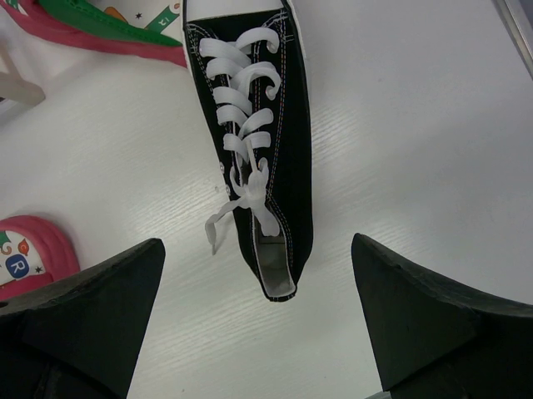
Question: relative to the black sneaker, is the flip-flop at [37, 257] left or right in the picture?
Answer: Left

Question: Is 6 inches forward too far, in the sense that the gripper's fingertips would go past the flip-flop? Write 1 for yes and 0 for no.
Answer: 1

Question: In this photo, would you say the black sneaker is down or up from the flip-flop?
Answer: Up

